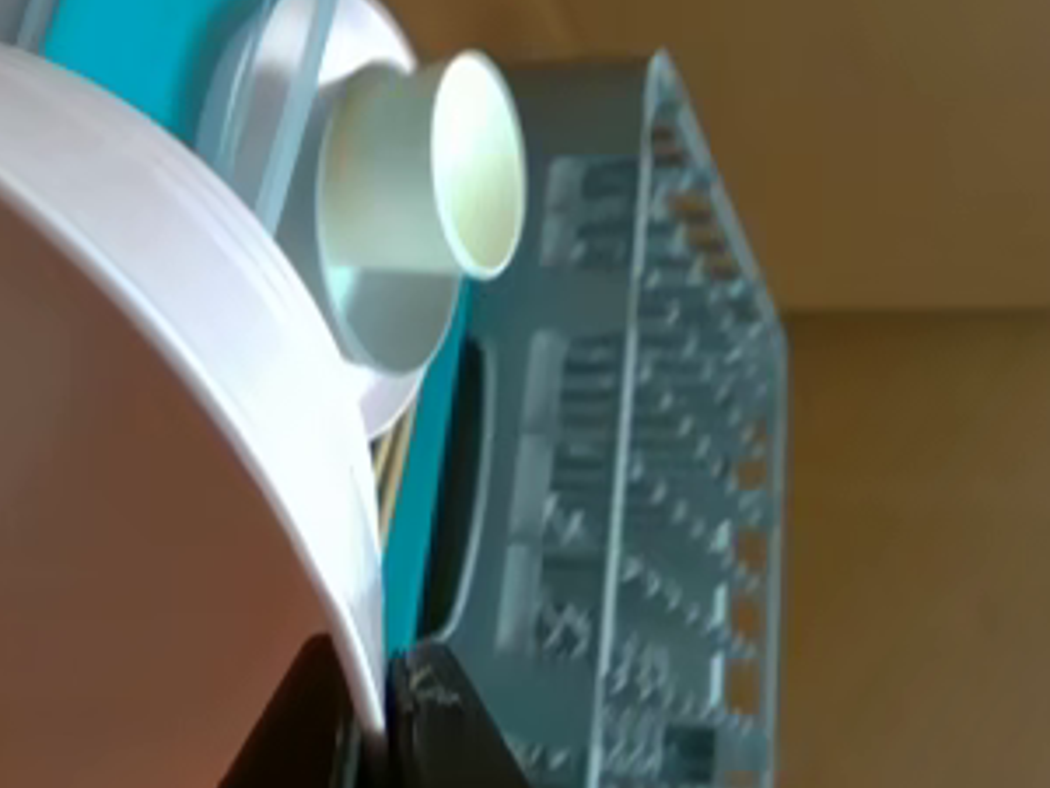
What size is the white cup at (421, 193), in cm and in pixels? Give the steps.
True span ≈ 6.8 cm
Edges: (416, 270), (431, 67)
Span in pixels = √((431 − 416)² + (270 − 67)²) = 204 px
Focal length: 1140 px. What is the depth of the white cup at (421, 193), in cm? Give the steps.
Distance = focal length × true span ÷ span in pixels = 1140 × 6.8 ÷ 204 = 38.0 cm
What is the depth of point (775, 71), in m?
0.813
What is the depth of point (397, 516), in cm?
52.6
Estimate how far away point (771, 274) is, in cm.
111.6
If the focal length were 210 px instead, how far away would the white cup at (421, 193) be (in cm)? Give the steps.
Distance = focal length × true span ÷ span in pixels = 210 × 6.8 ÷ 204 = 7.0 cm
